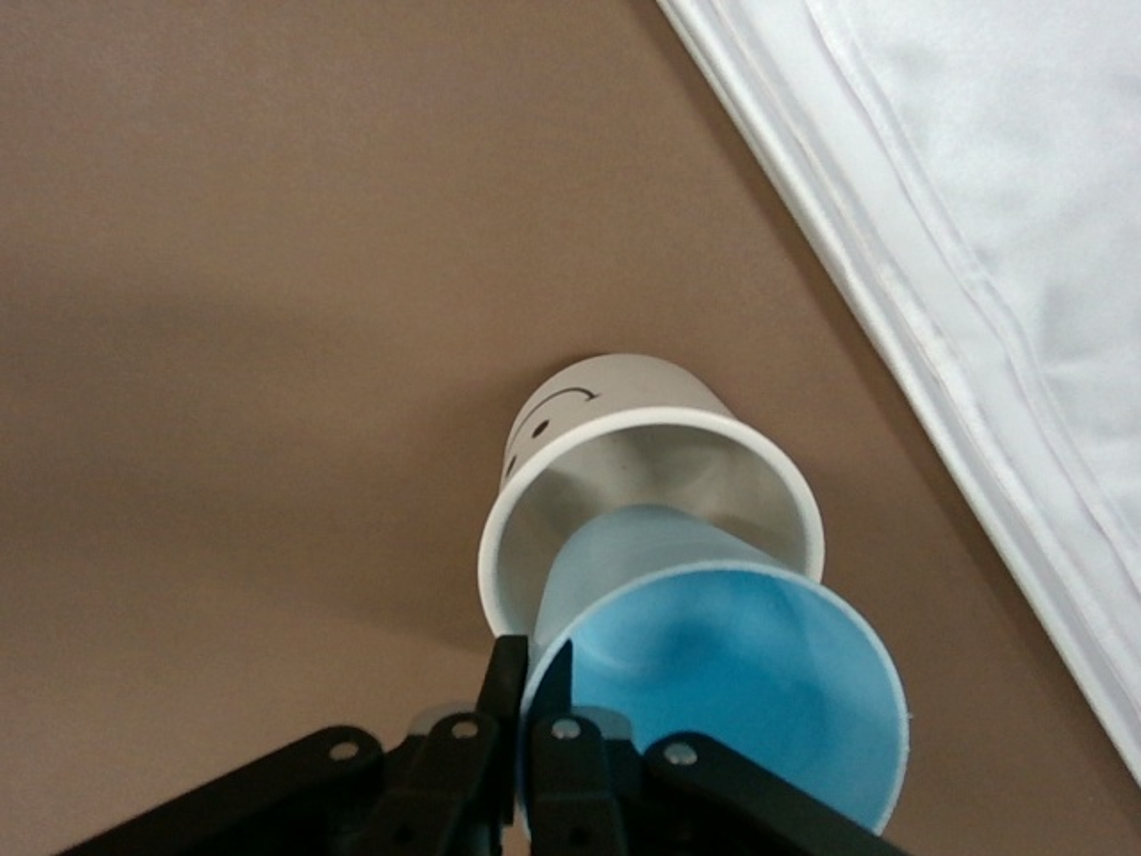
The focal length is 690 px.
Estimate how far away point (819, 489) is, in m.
0.264
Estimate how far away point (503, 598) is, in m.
0.196
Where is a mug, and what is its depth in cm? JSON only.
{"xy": [598, 455], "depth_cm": 25.2}
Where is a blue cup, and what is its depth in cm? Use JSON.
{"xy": [749, 685], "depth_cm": 18.9}
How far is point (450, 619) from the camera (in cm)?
27.3
